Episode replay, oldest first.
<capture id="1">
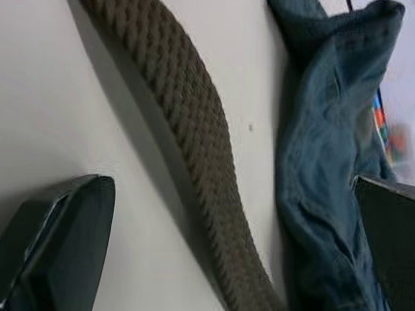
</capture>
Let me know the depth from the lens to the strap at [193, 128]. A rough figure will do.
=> About 125 millimeters.
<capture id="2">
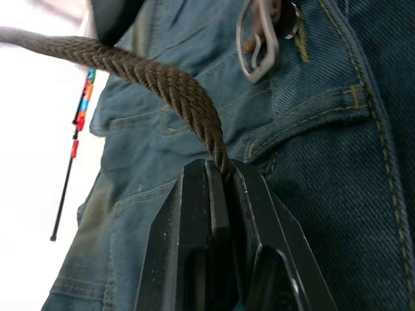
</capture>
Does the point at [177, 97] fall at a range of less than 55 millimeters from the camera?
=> No.
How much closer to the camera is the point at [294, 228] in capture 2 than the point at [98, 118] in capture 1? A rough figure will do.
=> 42 millimeters.
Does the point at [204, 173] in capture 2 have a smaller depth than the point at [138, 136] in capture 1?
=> Yes.
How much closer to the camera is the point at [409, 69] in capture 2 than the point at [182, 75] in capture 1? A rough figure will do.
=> 39 millimeters.
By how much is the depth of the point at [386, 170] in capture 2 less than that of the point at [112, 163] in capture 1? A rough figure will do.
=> 28 millimeters.
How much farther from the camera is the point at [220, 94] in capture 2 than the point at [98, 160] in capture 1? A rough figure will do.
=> 70 millimeters.
